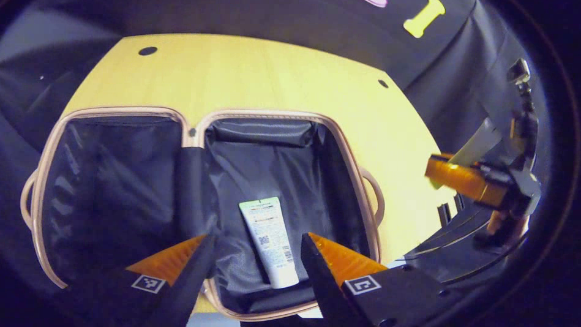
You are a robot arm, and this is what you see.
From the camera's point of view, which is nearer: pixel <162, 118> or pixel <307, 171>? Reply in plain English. Between pixel <162, 118> and pixel <307, 171>, the lens is nearest to pixel <162, 118>.
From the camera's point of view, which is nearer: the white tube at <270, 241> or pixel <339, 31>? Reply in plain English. Between the white tube at <270, 241> and pixel <339, 31>, the lens is nearest to the white tube at <270, 241>.
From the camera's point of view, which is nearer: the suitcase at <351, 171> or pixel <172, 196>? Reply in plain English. Between the suitcase at <351, 171> and pixel <172, 196>, the lens is nearest to pixel <172, 196>.
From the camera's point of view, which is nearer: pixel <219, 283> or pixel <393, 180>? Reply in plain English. Between pixel <219, 283> and pixel <393, 180>, the lens is nearest to pixel <219, 283>.
